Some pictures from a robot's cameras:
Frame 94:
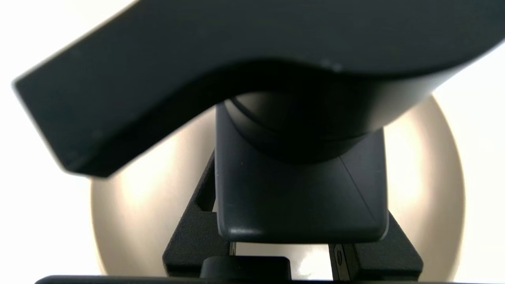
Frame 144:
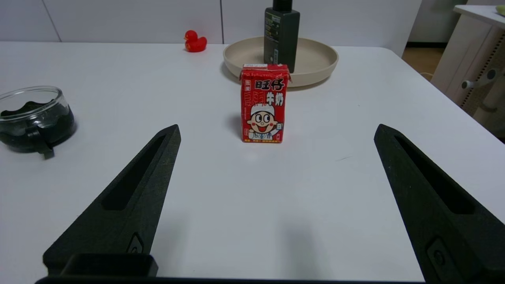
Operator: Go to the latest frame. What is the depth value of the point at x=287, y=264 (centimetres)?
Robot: 19.8 cm
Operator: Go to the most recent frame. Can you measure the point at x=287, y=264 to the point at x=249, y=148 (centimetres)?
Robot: 14.6 cm
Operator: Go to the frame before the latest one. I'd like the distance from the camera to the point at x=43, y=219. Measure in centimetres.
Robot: 19.2 cm
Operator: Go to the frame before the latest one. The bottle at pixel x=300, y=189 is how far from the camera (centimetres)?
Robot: 7.2 cm
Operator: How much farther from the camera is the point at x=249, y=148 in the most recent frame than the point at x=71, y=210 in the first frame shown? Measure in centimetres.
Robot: 11.9 cm
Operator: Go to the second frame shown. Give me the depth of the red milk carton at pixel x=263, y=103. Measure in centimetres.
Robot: 28.5 cm
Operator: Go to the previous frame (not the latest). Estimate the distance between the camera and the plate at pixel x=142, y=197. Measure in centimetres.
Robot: 17.6 cm
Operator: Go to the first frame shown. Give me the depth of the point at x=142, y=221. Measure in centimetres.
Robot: 17.5 cm
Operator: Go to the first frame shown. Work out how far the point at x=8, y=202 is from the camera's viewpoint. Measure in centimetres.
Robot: 19.5 cm
